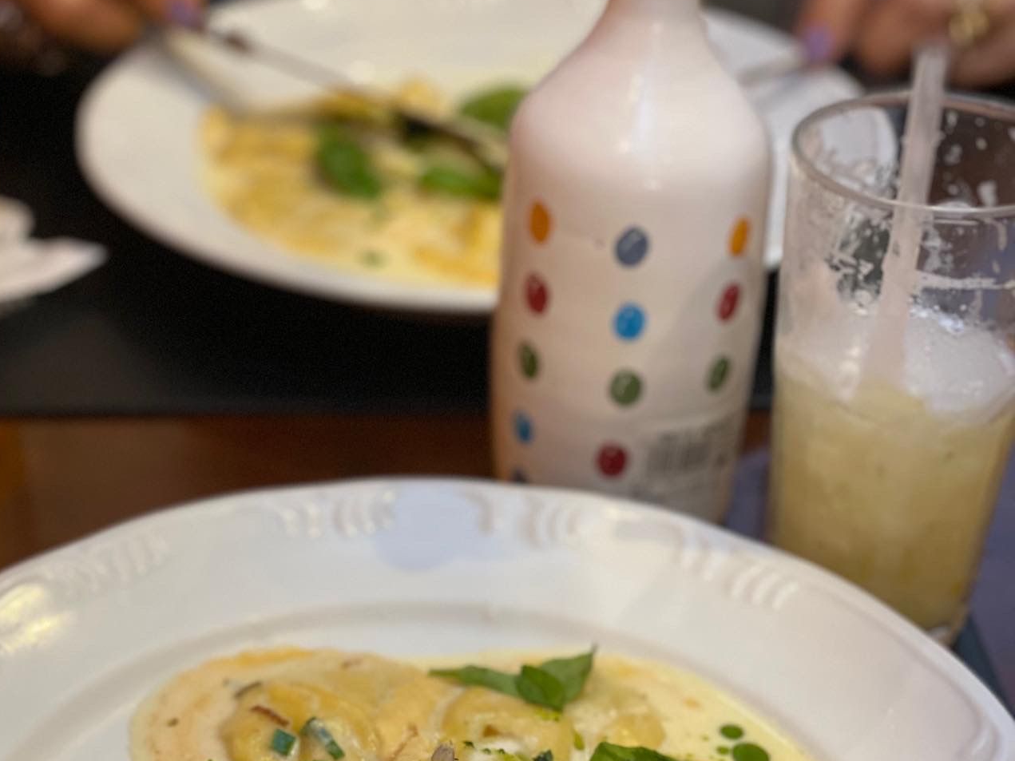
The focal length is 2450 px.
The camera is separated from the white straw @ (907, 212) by 23.1 in.
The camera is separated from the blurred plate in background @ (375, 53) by 37.6 in.
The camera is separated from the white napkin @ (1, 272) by 31.3 in.
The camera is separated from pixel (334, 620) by 24.8 in.
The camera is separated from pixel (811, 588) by 24.3 in.
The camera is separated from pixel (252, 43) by 36.4 in.
